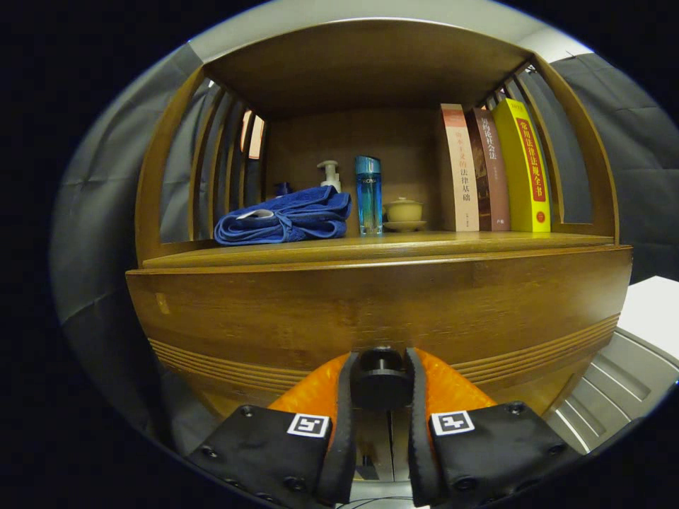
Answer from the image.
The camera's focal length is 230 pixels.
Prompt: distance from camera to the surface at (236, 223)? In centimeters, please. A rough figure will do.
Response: 30 cm.

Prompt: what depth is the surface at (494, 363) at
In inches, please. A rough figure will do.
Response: 5 in.

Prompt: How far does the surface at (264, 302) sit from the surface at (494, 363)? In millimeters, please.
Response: 193 mm.

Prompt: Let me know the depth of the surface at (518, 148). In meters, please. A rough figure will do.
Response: 0.24 m.

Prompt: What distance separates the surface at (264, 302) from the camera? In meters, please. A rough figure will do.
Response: 0.17 m.

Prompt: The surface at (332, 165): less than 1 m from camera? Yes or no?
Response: Yes.

